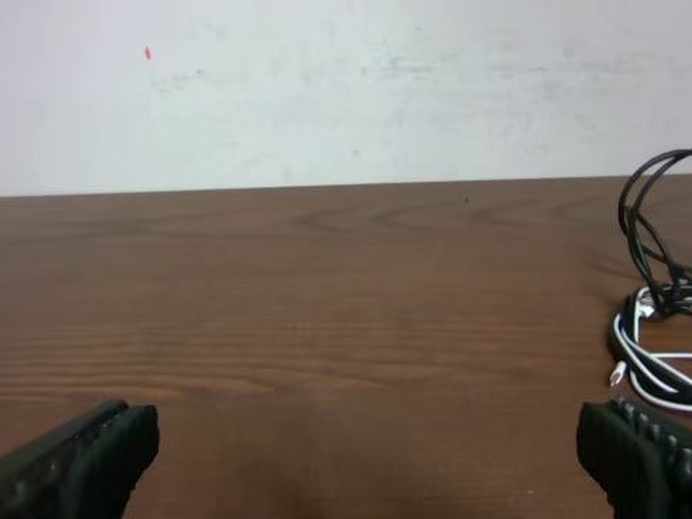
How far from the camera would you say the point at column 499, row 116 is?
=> 57.8 cm
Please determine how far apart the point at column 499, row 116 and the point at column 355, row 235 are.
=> 25.2 cm
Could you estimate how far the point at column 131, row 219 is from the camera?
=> 56.3 cm
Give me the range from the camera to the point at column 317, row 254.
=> 47.2 cm
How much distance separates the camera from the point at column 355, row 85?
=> 55.3 cm
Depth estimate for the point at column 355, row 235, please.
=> 50.0 cm
